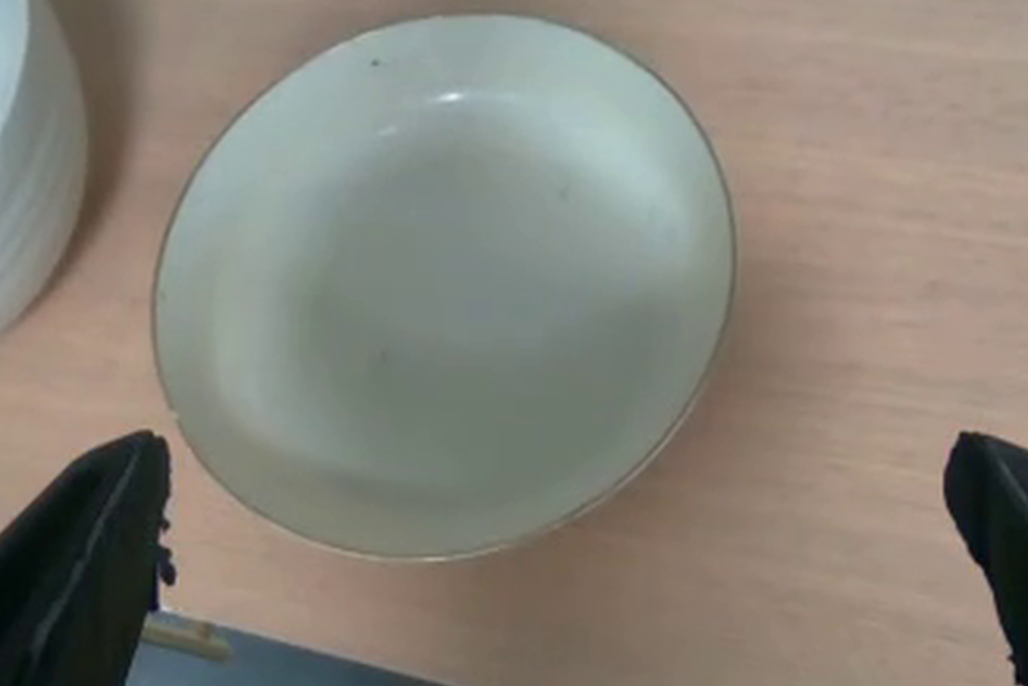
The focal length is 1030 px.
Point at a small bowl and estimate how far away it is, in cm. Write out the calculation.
Position in the image: (446, 267)
Edges: (155, 286), (731, 286)
Span in the image = 731 - 155 = 576 px
Real span: about 14.6 cm
Distance from the camera = focal length * real span / span in the image = 1030 * 14.6 / 576 = 26.1 cm
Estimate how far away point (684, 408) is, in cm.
23.4
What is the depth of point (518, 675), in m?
0.25
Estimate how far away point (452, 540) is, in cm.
25.2
